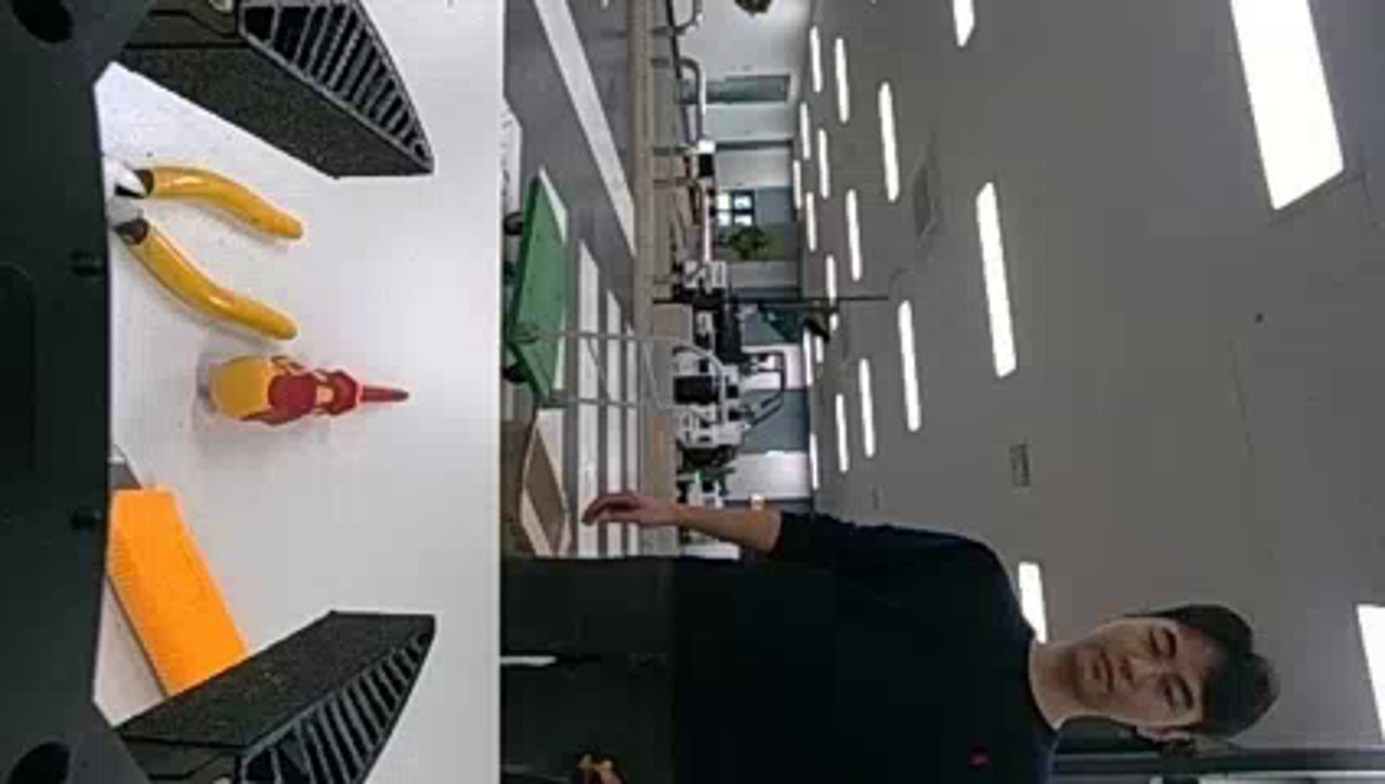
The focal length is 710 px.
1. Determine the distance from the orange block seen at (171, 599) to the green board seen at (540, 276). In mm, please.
2704 mm.
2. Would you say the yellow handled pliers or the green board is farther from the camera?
The green board.
